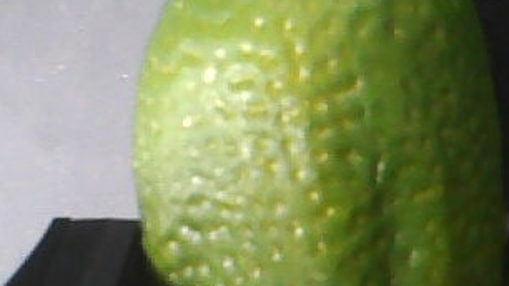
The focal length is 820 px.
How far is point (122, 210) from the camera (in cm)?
19.9
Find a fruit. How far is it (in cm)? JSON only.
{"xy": [318, 143], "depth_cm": 9.5}
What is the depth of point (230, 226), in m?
0.101
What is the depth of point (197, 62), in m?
0.101
